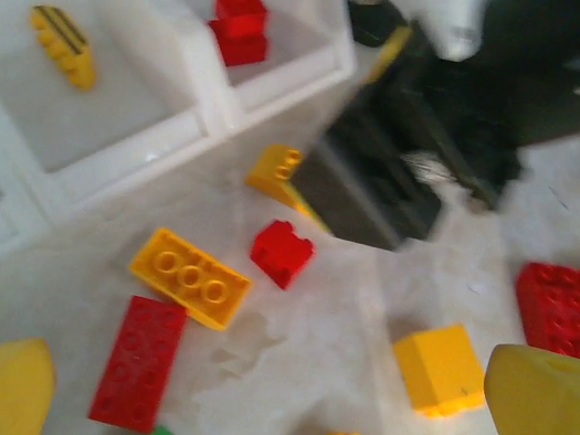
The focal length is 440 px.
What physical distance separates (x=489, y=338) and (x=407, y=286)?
0.060m

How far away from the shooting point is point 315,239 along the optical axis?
0.294 m

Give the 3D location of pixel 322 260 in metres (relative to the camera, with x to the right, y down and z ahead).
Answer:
(0.021, 0.028, 0.288)

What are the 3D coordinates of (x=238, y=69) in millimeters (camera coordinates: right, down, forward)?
(-42, -121, 349)

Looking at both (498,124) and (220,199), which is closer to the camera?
(498,124)

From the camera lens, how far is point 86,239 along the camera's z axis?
0.264m

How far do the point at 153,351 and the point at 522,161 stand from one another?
18.8 cm

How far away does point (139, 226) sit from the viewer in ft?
0.899

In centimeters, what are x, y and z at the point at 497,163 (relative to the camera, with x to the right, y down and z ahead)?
(7.5, -2.0, 16.1)

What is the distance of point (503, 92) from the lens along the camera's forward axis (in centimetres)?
14.7

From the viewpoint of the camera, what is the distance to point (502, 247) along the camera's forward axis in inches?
12.52

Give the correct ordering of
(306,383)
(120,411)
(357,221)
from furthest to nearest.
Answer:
(306,383) → (120,411) → (357,221)

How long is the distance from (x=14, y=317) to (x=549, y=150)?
412mm

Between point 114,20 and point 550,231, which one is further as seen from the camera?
point 550,231

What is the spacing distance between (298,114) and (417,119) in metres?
0.209

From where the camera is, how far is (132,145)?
24.8cm

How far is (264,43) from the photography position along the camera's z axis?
341 mm

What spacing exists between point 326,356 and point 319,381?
0.049 feet

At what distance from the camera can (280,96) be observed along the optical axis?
0.300m

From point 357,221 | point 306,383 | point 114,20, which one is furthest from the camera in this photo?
point 114,20

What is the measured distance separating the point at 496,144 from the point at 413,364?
0.459 feet

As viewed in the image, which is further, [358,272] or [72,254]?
[358,272]

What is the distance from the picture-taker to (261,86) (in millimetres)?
289
